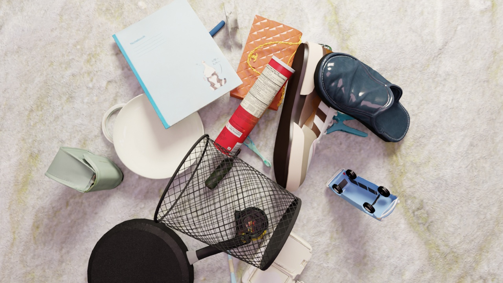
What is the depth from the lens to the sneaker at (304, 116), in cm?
71.6
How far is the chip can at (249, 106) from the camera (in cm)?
71.7
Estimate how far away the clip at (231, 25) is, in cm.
76.2
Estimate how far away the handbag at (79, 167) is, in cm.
72.0
